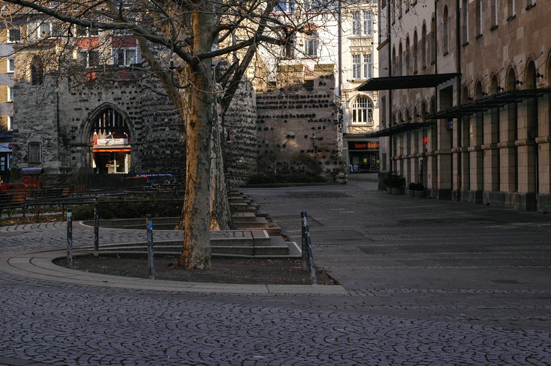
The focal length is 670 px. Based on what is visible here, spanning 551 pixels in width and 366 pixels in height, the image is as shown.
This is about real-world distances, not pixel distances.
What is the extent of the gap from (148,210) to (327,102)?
3345 cm

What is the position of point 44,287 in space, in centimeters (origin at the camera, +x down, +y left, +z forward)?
(135, 299, 873)

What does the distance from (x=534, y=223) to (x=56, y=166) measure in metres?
39.2

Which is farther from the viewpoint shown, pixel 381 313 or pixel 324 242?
pixel 324 242

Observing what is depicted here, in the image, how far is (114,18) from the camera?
12.9 m

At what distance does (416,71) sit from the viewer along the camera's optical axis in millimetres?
39188

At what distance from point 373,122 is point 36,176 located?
48265mm

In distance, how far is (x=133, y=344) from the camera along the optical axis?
5750 mm

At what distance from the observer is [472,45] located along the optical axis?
91.8 ft

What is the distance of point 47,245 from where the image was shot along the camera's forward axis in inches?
532

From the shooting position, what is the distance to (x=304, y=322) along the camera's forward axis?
21.9 feet

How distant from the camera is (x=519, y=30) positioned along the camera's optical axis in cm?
2280

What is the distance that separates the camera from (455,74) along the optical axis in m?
29.3

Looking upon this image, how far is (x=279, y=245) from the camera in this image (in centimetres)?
1280

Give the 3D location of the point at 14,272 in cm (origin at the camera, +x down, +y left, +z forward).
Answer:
(132, 385, 995)

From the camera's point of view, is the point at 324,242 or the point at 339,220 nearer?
the point at 324,242

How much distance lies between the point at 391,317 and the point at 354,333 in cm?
94

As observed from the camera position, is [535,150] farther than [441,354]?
Yes

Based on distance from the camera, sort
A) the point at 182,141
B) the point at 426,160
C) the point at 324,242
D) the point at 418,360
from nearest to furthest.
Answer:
the point at 418,360 → the point at 324,242 → the point at 426,160 → the point at 182,141

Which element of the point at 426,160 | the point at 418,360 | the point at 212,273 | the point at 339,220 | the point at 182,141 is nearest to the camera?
the point at 418,360

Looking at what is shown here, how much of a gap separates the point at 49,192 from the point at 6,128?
139ft

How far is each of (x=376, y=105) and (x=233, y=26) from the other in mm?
66051

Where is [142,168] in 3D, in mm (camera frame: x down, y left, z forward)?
(-1010, 8929, 45375)
